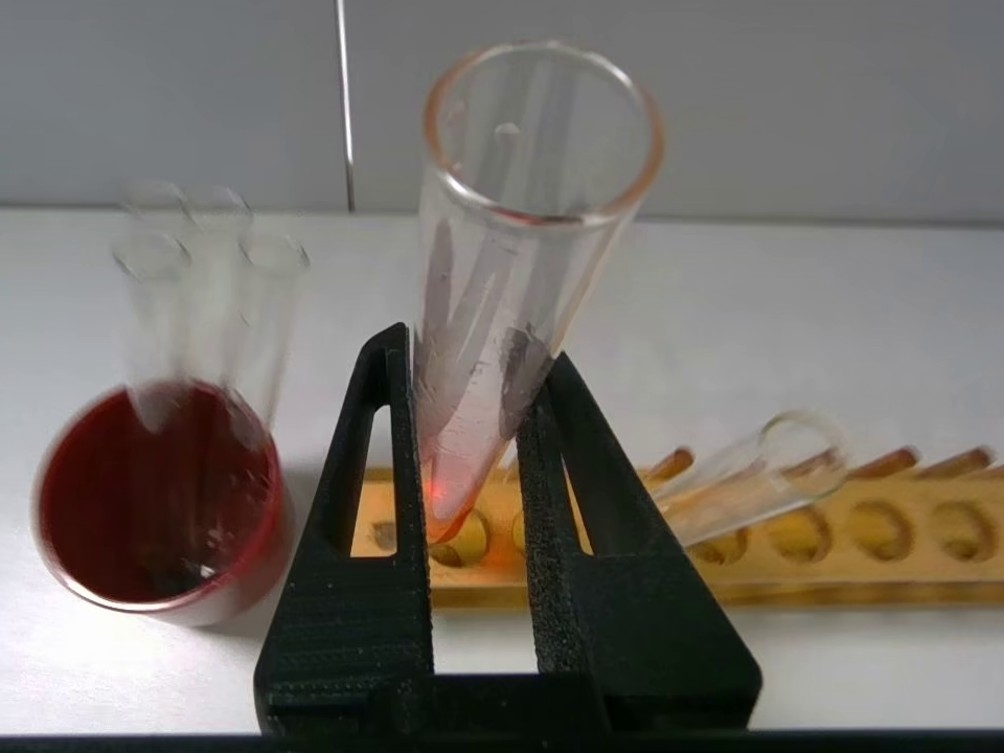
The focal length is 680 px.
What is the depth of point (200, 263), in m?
0.375
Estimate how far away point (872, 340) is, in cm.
36.1
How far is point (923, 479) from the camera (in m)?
0.246
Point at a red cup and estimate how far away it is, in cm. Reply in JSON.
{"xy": [159, 516], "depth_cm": 27.7}
